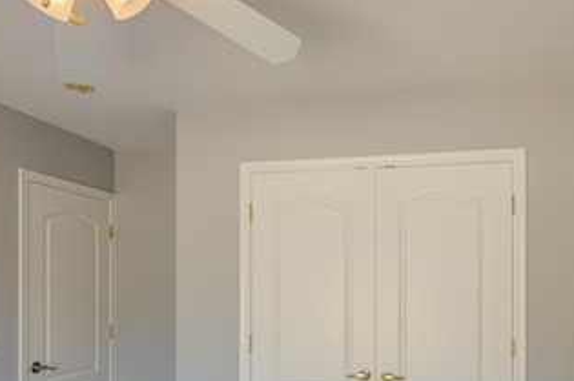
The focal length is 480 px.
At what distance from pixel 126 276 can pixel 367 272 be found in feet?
6.91

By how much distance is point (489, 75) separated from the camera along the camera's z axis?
241cm

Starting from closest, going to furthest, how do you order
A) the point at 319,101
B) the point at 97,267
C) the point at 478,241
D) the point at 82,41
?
the point at 82,41
the point at 478,241
the point at 319,101
the point at 97,267

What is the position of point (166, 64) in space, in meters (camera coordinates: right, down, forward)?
(-0.55, -0.57, 2.52)

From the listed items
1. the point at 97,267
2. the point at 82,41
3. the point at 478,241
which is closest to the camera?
the point at 82,41

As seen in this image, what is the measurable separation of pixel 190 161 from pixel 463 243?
1.67 m

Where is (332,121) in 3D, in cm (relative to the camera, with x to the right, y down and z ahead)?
(28, -37, 278)

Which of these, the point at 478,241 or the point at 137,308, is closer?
the point at 478,241

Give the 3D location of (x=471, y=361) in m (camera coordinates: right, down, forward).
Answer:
(0.97, 0.90, 2.30)

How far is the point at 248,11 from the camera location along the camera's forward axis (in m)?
1.38

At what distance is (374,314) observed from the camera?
2522 mm

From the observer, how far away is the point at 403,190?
2.58 metres

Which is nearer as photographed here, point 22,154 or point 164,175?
point 22,154

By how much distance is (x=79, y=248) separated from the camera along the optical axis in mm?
3591

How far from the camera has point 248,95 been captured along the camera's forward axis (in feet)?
9.36

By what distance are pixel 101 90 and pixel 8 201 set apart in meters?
0.93

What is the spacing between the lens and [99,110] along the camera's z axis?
3.20m

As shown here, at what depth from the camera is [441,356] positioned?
2.36 metres

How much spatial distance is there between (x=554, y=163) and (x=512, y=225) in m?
0.38

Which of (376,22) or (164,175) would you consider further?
(164,175)

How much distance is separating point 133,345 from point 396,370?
7.22 ft

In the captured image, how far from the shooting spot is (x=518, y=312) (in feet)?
7.42

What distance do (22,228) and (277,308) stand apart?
65.9 inches
